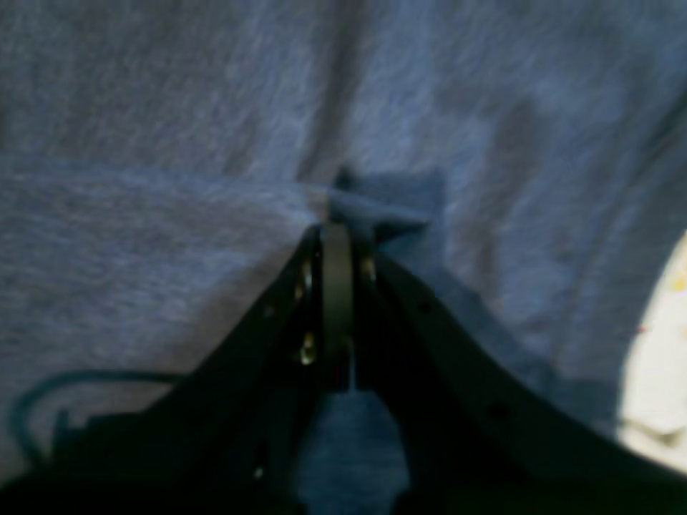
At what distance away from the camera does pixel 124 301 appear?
0.120 m

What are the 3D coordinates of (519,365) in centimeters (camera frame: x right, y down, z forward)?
(6.0, 3.7, 13.3)

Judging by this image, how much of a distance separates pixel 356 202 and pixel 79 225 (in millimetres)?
84

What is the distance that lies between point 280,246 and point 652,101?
0.473 feet

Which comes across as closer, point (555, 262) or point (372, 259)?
point (372, 259)

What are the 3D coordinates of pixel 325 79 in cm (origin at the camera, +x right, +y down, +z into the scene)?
(-0.6, -5.8, 12.8)

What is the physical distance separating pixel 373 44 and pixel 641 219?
0.114 meters

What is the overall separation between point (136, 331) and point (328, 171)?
0.078m

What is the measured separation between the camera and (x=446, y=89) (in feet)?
0.439

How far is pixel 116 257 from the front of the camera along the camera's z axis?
12.0 cm

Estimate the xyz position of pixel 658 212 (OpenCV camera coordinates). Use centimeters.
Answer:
(11.4, -1.7, 14.1)

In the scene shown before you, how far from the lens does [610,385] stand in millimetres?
135

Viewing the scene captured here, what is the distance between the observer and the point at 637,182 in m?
0.143

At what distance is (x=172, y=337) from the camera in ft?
0.395

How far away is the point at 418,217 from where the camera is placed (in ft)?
0.430

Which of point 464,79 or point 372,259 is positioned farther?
point 464,79

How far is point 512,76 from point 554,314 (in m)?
0.084

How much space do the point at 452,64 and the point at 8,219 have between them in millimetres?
147

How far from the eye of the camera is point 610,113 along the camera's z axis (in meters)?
0.139

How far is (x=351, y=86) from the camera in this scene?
127mm
